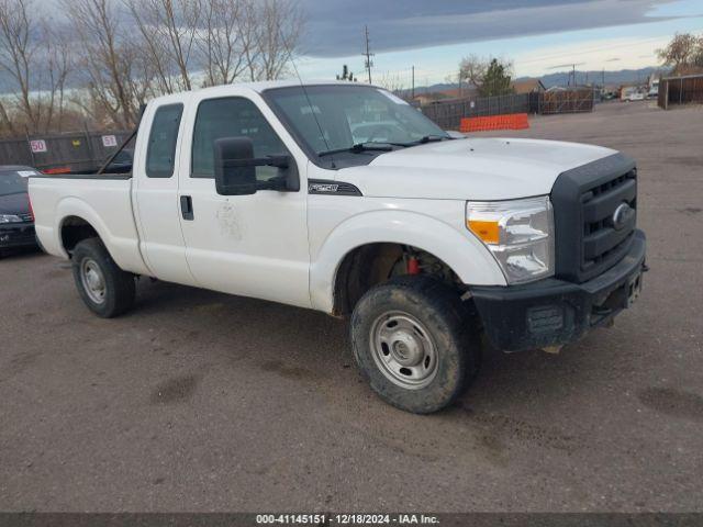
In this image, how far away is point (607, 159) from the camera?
3627 millimetres

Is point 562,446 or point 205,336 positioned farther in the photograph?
point 205,336

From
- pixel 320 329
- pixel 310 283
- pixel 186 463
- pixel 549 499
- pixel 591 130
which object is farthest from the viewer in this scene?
pixel 591 130

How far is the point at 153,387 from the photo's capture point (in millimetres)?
4270

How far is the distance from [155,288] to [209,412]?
342 cm

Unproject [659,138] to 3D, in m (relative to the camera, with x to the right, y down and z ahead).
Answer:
(10.58, -4.28, 20.30)

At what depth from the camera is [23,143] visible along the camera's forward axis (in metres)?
20.9

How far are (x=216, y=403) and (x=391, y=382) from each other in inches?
47.3

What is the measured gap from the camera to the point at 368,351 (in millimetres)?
3703

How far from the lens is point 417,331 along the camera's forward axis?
3516 mm

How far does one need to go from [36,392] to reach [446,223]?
10.7 ft

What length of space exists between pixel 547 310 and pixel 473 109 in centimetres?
4322

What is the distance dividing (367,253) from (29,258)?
7.73 metres

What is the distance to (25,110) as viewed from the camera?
2734cm

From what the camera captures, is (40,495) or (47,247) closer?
(40,495)

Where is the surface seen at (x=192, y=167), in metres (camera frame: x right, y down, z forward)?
(-1.21, -0.73, 4.50)

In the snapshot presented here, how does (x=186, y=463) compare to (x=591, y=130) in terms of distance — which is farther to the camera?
(x=591, y=130)

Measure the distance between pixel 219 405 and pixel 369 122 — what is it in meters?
2.30

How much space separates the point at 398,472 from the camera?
3.06 meters

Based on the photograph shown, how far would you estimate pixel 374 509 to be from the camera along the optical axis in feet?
9.18

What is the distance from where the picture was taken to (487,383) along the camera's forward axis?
12.9ft

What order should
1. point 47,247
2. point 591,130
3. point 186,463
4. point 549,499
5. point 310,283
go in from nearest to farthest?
point 549,499 → point 186,463 → point 310,283 → point 47,247 → point 591,130

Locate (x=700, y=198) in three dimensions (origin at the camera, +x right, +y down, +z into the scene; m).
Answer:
(5.66, -1.06, 9.59)
